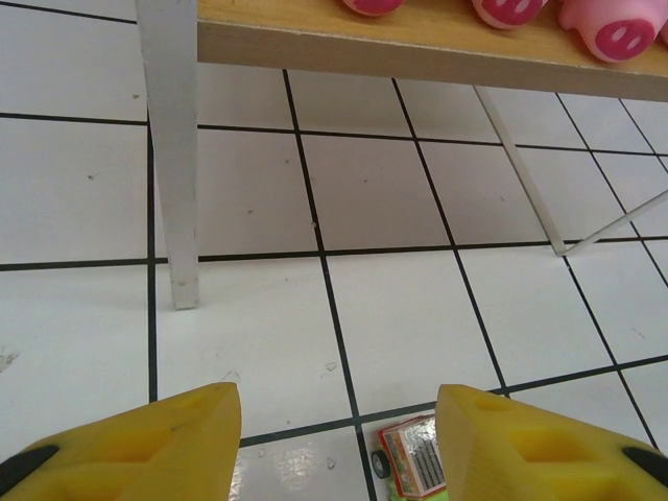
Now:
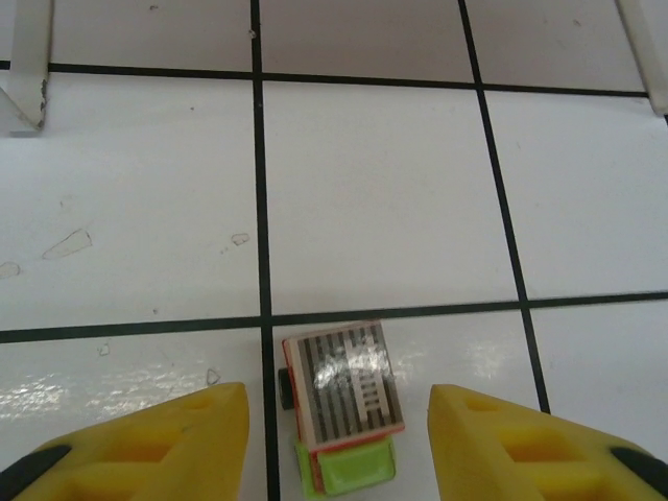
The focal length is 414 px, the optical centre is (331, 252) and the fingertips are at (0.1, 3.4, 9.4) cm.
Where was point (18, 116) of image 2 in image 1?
[182, 295]
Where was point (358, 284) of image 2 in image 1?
[407, 388]
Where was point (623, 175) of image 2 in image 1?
[546, 297]
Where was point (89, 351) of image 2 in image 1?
[252, 455]
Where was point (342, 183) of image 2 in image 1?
[385, 321]
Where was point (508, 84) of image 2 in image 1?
[471, 243]
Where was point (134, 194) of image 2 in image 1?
[260, 342]
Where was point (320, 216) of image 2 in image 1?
[376, 345]
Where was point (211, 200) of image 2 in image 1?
[309, 342]
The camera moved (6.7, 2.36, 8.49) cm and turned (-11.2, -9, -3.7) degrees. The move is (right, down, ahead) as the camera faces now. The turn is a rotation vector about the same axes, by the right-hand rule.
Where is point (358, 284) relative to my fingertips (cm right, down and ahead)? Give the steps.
In image 1: (407, 388)
Lens distortion: small
Corrected for the turn = (407, 388) rotated by (11.2, 9, 3.7) degrees = (465, 313)
Disparity in x = 465 - 358 = 107 px
Pixels from centre = 465 - 331 = 134 px
Depth = (focal length * move right - pixels from centre * move ahead) / disparity = (414 * 6.7 - 134 * 8.49) / 107 = (2773.8 - 1137.66) / 107 = 1636.14 / 107 = 15.3 cm
Right of the camera = (x - centre x) * depth / focal length = (358 - 331) * 15.3 / 414 = 1.0 cm
Down from the camera = (y - centre y) * depth / focal length = (284 - 252) * 15.3 / 414 = 1.2 cm
From the fingertips = (right, down, depth) - fingertips = (1.0, 1.2, 15.3) - (0.1, 3.4, 9.4) = (0.9, -2.2, 5.9) cm
Between the fingers? no
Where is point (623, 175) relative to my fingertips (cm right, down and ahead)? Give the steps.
In image 1: (546, 297)
Lens distortion: small
Corrected for the turn = (546, 297) rotated by (11.2, 9, 3.7) degrees = (634, 234)
Disparity in y = 234 - 175 = 59 px
Pixels from centre = 234 - 252 = -18 px
Depth = (focal length * move down - pixels from centre * move ahead) / disparity = (414 * 2.36 - (-18) * 8.49) / 59 = (977.04 - (-152.82)) / 59 = 1129.86 / 59 = 19.2 cm
Right of the camera ≈ 13.7 cm
Down from the camera ≈ -3.6 cm
From the fingertips = (right, down, depth) - fingertips = (13.7, -3.6, 19.2) - (0.1, 3.4, 9.4) = (13.6, -7.0, 9.8) cm
Between the fingers? no
